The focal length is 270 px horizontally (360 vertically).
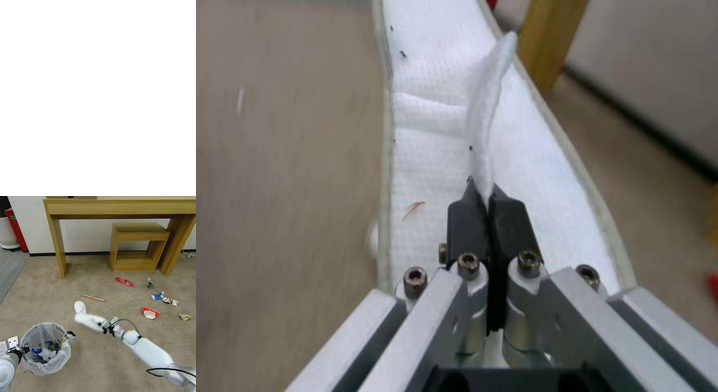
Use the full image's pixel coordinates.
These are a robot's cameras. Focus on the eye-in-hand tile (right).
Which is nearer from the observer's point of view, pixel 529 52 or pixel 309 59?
pixel 309 59

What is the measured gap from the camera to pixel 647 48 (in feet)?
3.64

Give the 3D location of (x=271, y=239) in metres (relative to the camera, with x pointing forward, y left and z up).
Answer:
(0.303, 0.216, -0.038)

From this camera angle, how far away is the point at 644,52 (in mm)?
1119

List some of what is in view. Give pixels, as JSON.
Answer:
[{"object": "white slipper", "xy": [440, 142]}]

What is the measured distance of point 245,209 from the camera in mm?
314

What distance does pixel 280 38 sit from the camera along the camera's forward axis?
54.4 cm

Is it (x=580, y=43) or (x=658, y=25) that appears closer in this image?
(x=658, y=25)

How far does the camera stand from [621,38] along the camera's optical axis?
116.5 centimetres

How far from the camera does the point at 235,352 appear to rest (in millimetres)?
236

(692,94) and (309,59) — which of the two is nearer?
(309,59)

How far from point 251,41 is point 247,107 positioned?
17.2 cm

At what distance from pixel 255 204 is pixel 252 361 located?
0.15 meters

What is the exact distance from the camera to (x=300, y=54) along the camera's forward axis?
0.53m

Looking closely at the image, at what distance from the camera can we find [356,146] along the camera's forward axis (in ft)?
1.42

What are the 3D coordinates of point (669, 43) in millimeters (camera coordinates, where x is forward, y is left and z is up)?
(1063, -860, 463)

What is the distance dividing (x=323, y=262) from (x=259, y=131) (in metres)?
0.20

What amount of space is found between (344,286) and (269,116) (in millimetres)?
265
